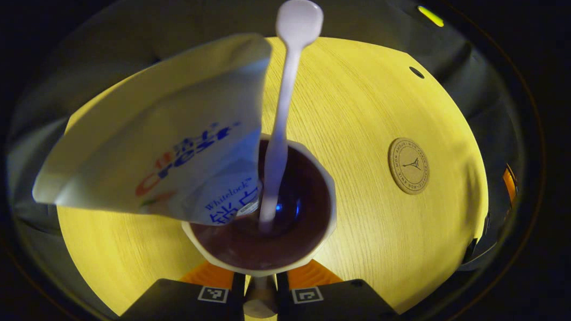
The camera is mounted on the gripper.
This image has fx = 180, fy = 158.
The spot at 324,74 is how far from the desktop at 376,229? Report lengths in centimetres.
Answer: 27.7 centimetres
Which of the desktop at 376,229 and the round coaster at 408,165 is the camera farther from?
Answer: the round coaster
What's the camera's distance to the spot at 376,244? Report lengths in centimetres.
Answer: 17.2 centimetres
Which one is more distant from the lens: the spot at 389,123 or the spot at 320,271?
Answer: the spot at 389,123
